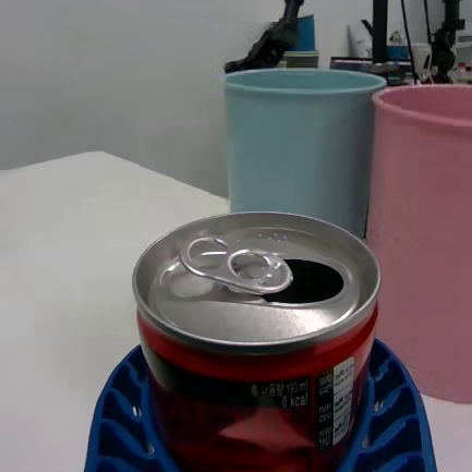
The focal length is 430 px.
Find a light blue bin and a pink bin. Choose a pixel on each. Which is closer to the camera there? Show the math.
Light blue bin: pixel (316, 144), depth: about 37.7 cm
Pink bin: pixel (446, 216), depth: about 28.2 cm
Comparison: 28.2 < 37.7
Closer: pink bin
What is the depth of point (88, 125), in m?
1.48
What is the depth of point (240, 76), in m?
0.47
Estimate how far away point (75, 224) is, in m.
0.62
